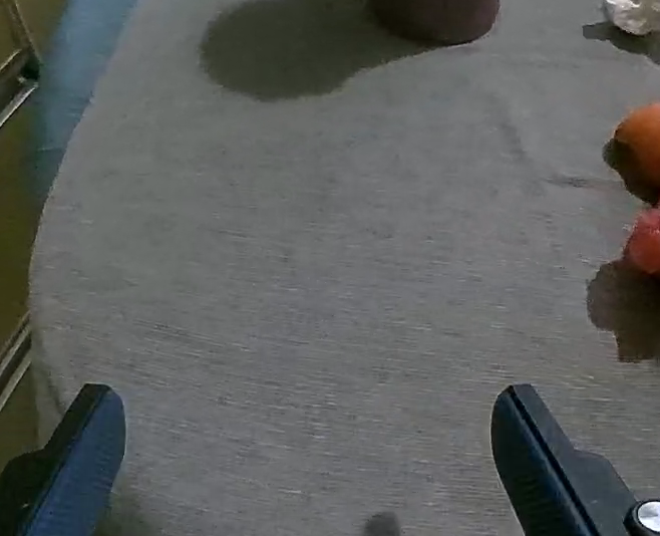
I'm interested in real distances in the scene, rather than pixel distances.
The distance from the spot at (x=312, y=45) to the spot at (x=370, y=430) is 0.17 m.
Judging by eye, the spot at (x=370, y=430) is 0.18 m from the camera.
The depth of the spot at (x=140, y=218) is 0.22 m.
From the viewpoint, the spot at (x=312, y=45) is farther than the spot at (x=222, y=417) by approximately 0.09 m.
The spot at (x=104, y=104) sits 0.25 m from the camera.
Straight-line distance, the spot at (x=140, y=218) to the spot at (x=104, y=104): 0.07 m.
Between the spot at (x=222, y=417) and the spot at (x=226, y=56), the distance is 0.16 m.
